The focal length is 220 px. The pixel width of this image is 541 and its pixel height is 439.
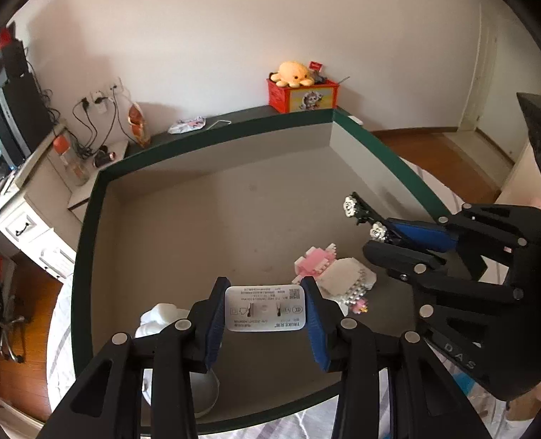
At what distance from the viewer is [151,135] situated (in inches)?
38.00

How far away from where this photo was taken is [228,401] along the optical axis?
0.101 m

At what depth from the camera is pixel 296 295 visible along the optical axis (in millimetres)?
96

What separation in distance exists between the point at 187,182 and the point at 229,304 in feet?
0.569

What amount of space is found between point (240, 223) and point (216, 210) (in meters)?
0.029

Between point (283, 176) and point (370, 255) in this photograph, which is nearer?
point (370, 255)

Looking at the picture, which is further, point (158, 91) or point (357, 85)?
point (357, 85)

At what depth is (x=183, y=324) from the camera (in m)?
0.072

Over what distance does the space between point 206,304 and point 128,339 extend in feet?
0.121

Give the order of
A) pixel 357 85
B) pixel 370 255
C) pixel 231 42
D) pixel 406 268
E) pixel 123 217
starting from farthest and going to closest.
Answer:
pixel 357 85 > pixel 231 42 > pixel 123 217 > pixel 370 255 > pixel 406 268

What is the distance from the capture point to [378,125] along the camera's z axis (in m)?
1.522

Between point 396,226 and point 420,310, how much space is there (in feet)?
0.229

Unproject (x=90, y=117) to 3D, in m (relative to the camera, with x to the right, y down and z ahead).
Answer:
(-0.877, -0.517, 0.714)

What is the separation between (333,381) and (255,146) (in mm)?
230

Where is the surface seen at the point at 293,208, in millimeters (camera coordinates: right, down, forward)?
(22, -10, 203)

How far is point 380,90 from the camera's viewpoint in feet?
4.152

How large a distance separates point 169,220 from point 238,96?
1052 millimetres

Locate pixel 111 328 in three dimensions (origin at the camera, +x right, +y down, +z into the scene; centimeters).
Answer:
(-11.6, 7.9, 11.4)

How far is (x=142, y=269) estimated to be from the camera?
0.532 ft

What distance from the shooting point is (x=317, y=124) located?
0.782ft

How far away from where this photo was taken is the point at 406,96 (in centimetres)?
137.0

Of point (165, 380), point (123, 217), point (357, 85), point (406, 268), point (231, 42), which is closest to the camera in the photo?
point (165, 380)

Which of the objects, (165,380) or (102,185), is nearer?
(165,380)
